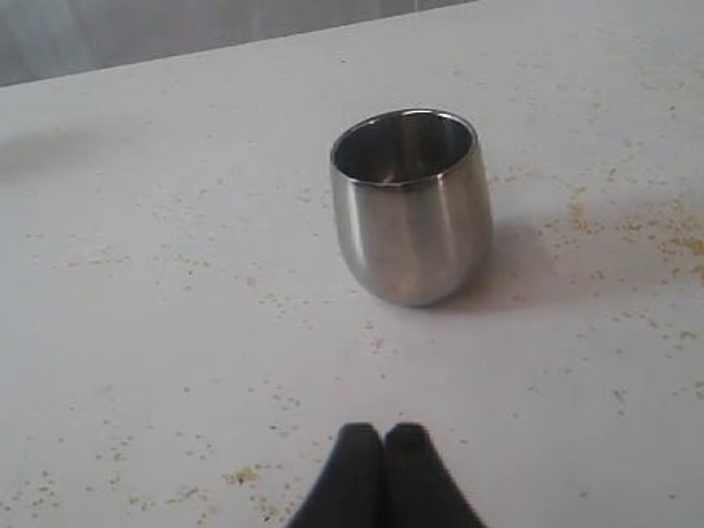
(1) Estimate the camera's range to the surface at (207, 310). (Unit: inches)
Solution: About 15.7 in.
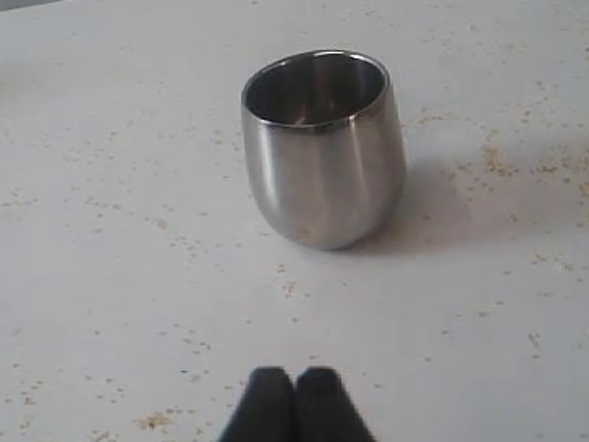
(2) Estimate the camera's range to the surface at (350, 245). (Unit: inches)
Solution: About 14.8 in.
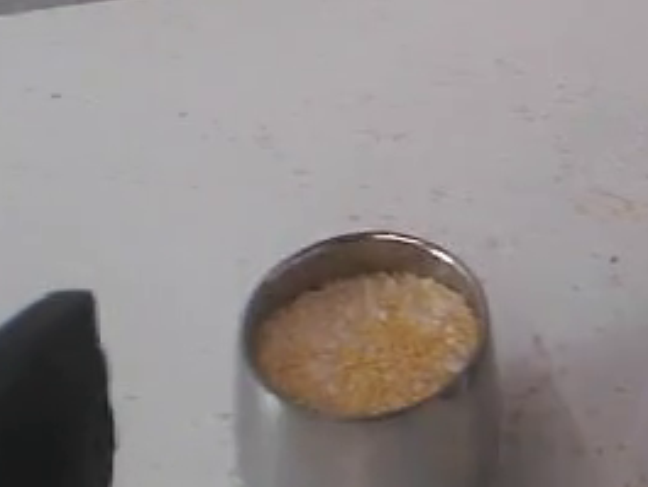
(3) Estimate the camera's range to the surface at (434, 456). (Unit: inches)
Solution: About 12.6 in.
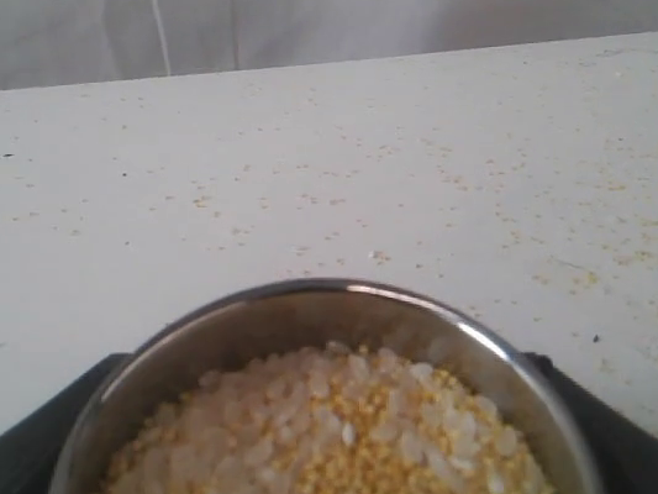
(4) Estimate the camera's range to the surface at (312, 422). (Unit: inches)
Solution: About 3.6 in.
